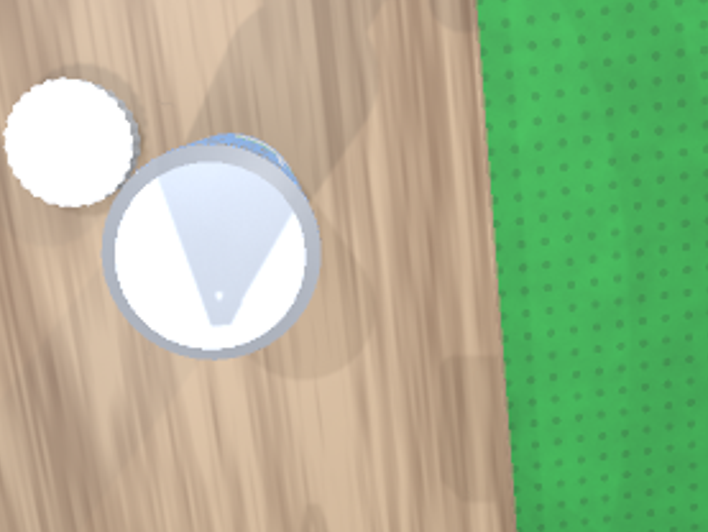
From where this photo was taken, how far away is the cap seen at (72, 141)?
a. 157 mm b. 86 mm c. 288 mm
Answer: c.
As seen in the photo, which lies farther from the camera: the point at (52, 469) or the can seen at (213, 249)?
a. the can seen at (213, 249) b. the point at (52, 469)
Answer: b.
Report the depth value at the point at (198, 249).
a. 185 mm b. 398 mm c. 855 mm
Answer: a.
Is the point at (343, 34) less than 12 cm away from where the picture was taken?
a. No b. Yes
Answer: a.
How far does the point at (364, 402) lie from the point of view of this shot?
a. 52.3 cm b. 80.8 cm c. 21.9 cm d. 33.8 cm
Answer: d.
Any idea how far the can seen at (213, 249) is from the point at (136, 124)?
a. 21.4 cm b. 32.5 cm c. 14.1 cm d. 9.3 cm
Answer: c.
